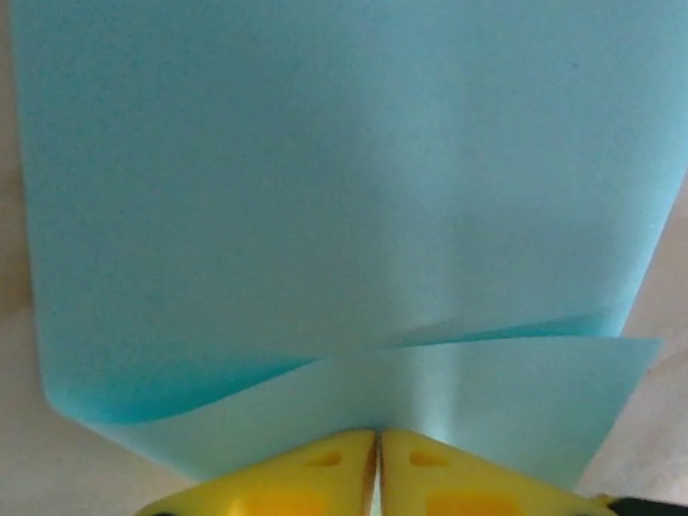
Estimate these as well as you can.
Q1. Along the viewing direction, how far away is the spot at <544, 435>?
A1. Roughly 4.7 in from the viewpoint.

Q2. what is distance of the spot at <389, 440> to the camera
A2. The spot at <389, 440> sits about 3.3 in away.

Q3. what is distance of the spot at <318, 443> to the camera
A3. Looks like 3.3 in.

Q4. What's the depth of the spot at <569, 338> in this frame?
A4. I'd estimate 4.2 in.

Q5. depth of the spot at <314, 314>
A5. Maybe 3.0 in.

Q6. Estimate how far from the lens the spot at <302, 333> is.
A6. About 3.0 in.

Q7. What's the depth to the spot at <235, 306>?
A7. 2.8 in from the camera.

